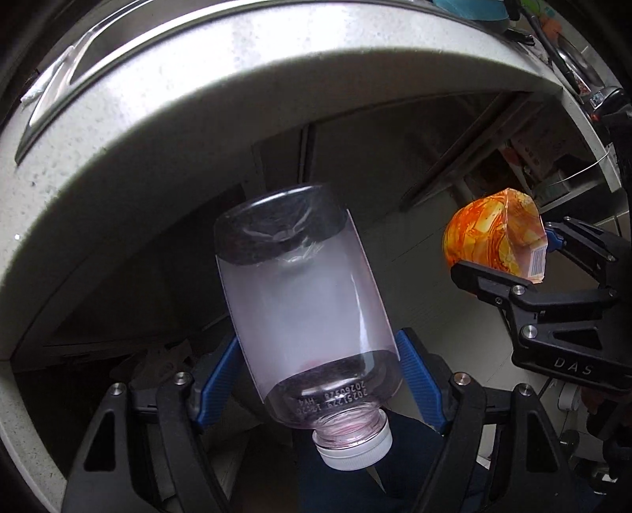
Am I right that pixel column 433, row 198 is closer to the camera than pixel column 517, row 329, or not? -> No.
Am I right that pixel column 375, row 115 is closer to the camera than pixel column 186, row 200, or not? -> No.
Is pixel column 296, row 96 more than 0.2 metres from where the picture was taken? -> No.
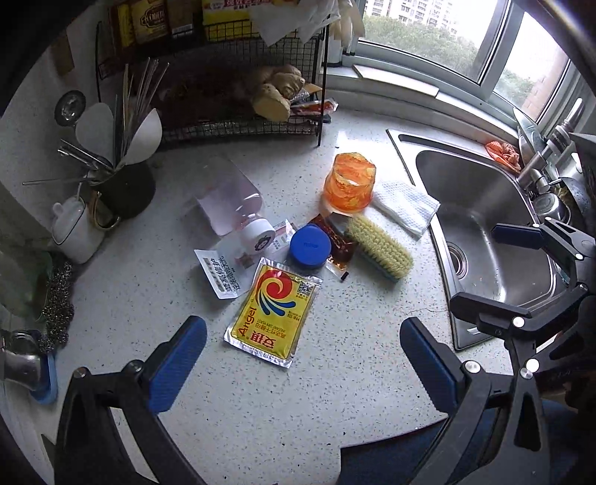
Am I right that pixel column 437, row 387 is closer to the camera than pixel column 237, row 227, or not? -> Yes.
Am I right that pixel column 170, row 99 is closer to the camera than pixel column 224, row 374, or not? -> No.
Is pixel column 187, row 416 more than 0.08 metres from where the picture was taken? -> Yes.
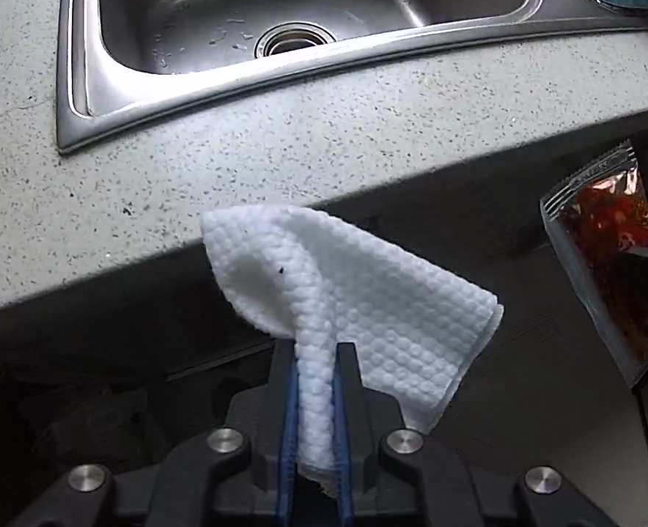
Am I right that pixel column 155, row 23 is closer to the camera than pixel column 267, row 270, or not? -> No.
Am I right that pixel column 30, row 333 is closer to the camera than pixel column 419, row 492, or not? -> No.
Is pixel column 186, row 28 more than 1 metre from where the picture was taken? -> No.
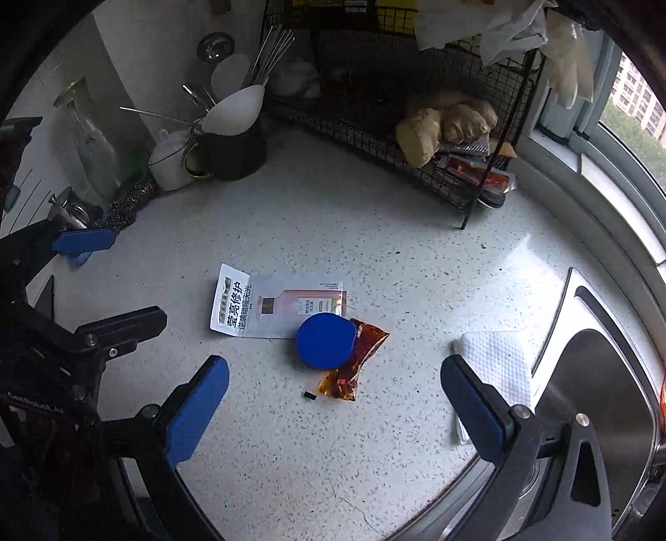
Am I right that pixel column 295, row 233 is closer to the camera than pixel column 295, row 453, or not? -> No.
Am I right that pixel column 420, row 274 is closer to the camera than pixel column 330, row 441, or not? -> No.
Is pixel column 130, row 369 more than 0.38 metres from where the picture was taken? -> No.
